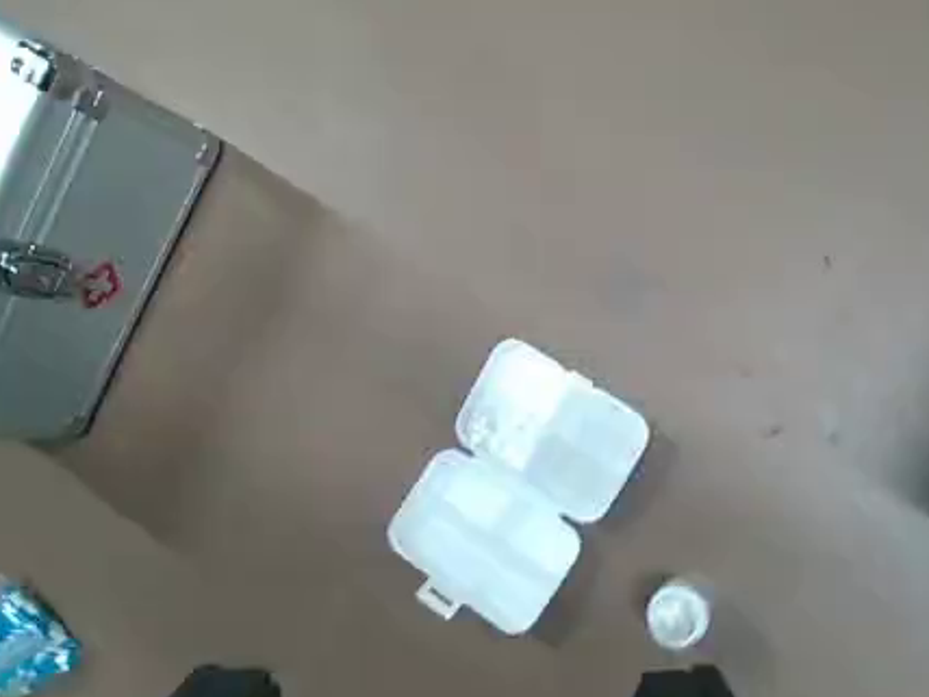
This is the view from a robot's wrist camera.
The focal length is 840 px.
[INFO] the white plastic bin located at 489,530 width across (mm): 100
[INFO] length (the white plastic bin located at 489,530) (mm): 165
